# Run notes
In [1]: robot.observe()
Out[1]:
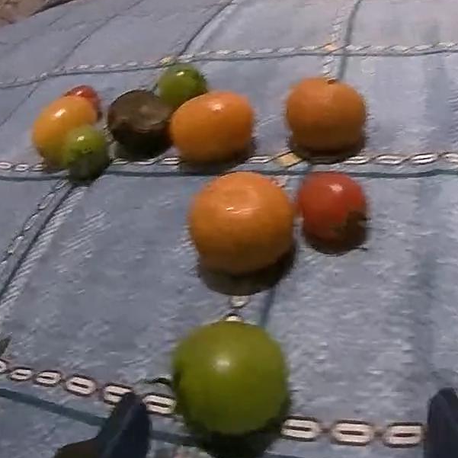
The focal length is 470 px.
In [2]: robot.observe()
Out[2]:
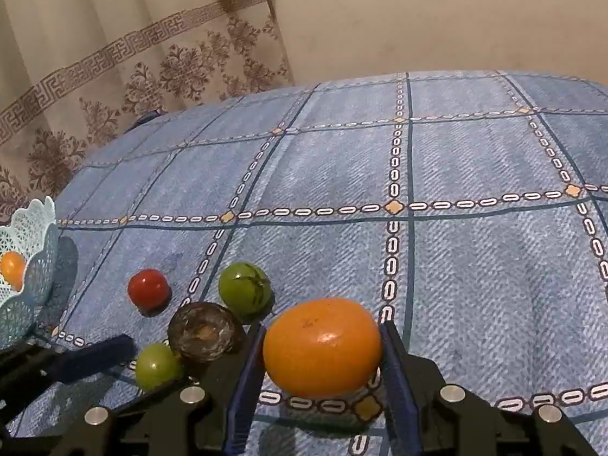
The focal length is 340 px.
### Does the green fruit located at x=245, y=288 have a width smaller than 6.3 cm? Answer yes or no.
Yes.

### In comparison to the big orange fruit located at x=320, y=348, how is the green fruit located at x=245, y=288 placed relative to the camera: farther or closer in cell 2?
Farther.

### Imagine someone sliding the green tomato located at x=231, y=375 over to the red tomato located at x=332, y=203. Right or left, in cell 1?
Right.

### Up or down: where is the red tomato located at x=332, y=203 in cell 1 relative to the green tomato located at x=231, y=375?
Up.

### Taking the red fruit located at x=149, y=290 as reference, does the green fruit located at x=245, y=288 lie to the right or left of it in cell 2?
Right.

